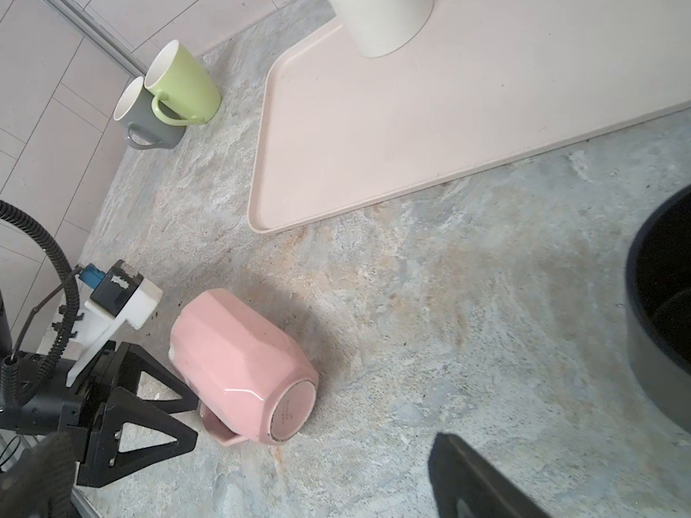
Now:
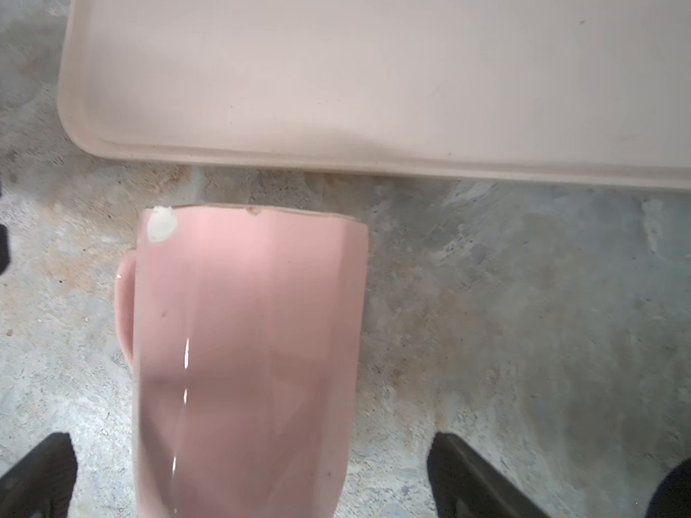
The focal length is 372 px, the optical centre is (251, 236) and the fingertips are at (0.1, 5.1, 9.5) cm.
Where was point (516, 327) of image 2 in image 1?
[500, 251]
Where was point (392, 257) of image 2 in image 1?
[416, 236]
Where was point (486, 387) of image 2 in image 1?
[487, 291]
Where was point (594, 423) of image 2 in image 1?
[571, 294]
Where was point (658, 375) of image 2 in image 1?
[611, 250]
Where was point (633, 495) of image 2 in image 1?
[615, 335]
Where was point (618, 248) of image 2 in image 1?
[559, 185]
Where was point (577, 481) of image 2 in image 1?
[567, 335]
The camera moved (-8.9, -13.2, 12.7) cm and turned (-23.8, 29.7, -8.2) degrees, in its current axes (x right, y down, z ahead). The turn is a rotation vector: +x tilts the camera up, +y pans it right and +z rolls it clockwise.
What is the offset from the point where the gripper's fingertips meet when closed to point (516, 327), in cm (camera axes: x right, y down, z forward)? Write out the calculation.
Match in image 1: (500, 251)
Lens distortion: small
With the camera's turn undone = (500, 251) rotated by (23.8, -29.7, 8.2) degrees = (289, 117)
Disparity in x = 289 − 516 = -227 px
Pixels from centre = 289 − 251 = 38 px
Depth = (focal length × move right − pixels from centre × move ahead) ÷ disparity = (372 × (-8.9) − 38 × 12.7) ÷ (-227) = (-3310.8 − 482.6) ÷ (-227) = -3793.4 ÷ (-227) = 16.7 cm
Right of the camera ≈ 11.9 cm
Down from the camera ≈ 3.8 cm
From the fingertips = (right, down, depth) − fingertips = (11.9, 3.8, 16.7) − (0.1, 5.1, 9.5) = (11.8, -1.3, 7.2) cm
Between the fingers? no
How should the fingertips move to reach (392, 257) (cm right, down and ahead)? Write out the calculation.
Match in image 1: (416, 236)
Lens distortion: small
With the camera's turn undone = (416, 236) rotated by (23.8, -29.7, 8.2) degrees = (226, 87)
Disparity in y = 87 − 257 = -170 px
Pixels from centre = 87 − 236 = -149 px
Depth = (focal length × move down − pixels from centre × move ahead) ÷ disparity = (372 × (-13.2) − (-149) × 12.7) ÷ (-170) = (-4910.4 − (-1892.3)) ÷ (-170) = -3018.1 ÷ (-170) = 17.8 cm
Right of the camera = (x − centre x) × depth ÷ focal length = (392 − 251) × 17.8 ÷ 372 = 6.7 cm
Down from the camera = (y − centre y) × depth ÷ focal length = (257 − 236) × 17.8 ÷ 372 = 1.0 cm
From the fingertips = (right, down, depth) − fingertips = (6.7, 1.0, 17.8) − (0.1, 5.1, 9.5) = (6.6, -4.1, 8.3) cm
Between the fingers? no
